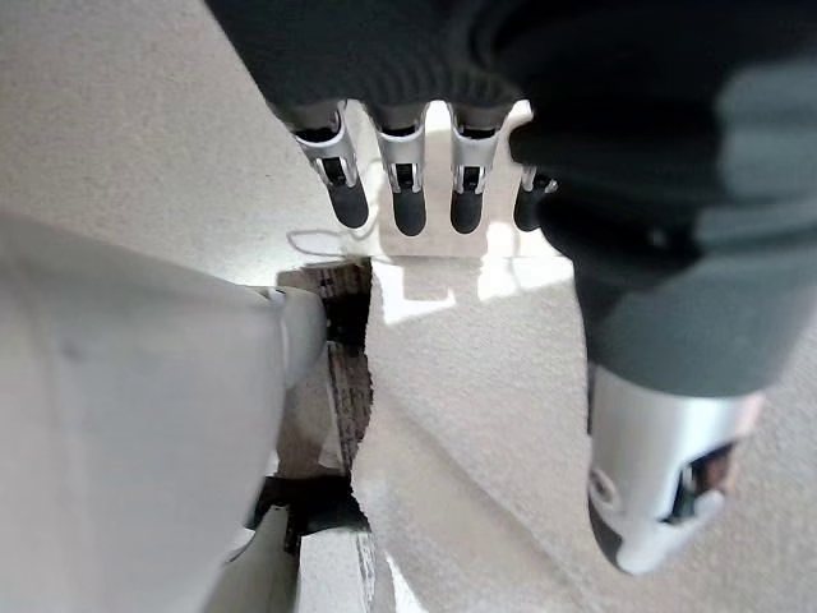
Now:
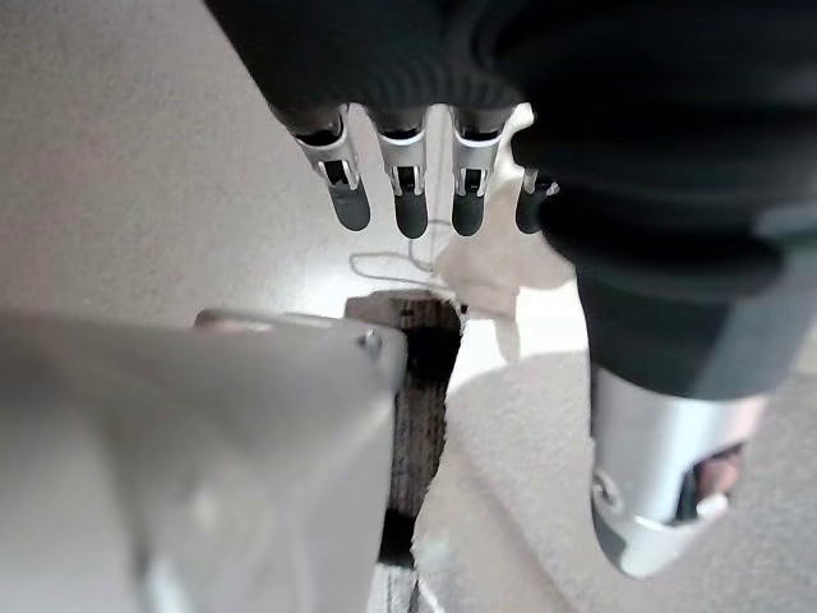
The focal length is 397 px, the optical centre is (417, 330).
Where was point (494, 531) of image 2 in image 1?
[426, 460]
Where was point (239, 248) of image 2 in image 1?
[128, 242]
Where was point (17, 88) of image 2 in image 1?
out of view
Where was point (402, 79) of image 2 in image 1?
on the gripper
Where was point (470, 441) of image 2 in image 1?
[392, 383]
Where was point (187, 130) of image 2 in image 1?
[41, 123]
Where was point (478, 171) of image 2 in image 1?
on the gripper
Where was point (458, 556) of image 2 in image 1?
[397, 490]
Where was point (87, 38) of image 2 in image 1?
out of view
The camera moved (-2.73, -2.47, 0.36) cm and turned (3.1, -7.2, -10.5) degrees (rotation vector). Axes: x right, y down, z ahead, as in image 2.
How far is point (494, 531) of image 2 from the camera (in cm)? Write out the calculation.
In image 1: (426, 460)
Lens distortion: small
With the camera's turn undone = (426, 460) rotated by (-3.1, 7.2, 10.5) degrees = (450, 489)
Shift in x = 450 - 494 = -44 px
Pixels from centre = 450 - 417 = 33 px
Depth = (focal length * move right - pixels from centre * move ahead) / shift = (397 * (-2.73) - 33 * 0.36) / (-44) = (-1083.81 - 11.88) / (-44) = -1095.69 / (-44) = 24.9 cm
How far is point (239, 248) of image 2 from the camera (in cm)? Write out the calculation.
In image 1: (128, 242)
Lens distortion: small
With the camera's turn undone = (128, 242) rotated by (-3.1, 7.2, 10.5) degrees = (218, 228)
Shift in x = 218 - 239 = -21 px
Pixels from centre = 218 - 417 = -199 px
Depth = (focal length * move right - pixels from centre * move ahead) / shift = (397 * (-2.73) - (-199) * 0.36) / (-21) = (-1083.81 - (-71.64)) / (-21) = -1012.17 / (-21) = 48.2 cm
